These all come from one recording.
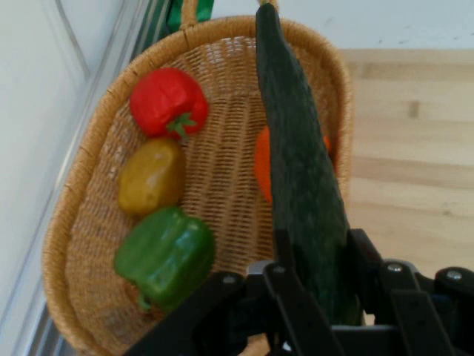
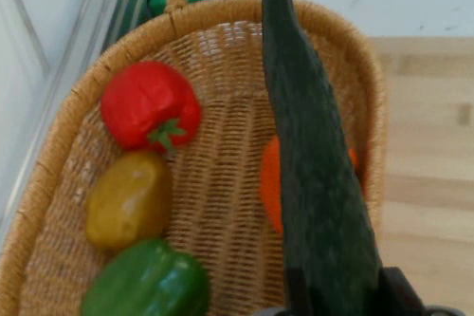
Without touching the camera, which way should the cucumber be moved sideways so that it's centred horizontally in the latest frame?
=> left
